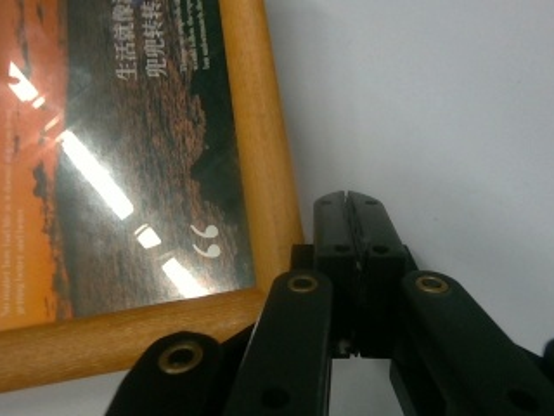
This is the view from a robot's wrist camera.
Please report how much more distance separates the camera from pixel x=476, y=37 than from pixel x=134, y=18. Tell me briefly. About 0.040 meters.
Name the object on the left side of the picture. A wooden picture frame
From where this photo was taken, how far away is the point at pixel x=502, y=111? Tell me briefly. Looks like 0.143 meters.
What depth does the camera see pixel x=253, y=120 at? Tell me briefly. 0.110 meters from the camera.
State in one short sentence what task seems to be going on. The gripper seems to be positioned at the edge of a framed picture, perhaps to grasp or move it.
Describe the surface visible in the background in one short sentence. It is a plain, smooth, light grey or white surface.
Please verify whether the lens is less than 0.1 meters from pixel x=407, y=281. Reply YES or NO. YES
